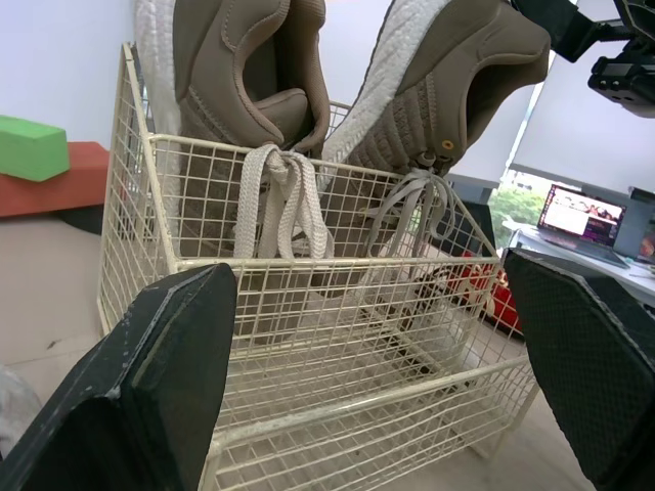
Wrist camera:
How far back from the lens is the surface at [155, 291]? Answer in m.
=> ~0.073 metres
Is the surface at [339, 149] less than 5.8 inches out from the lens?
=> no
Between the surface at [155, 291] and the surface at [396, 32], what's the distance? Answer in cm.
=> ~22.6 centimetres
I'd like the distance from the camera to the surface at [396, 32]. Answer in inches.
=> ~9.5 inches
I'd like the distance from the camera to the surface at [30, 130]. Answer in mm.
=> ~397 millimetres
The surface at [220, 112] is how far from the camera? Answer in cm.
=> ~20.1 centimetres
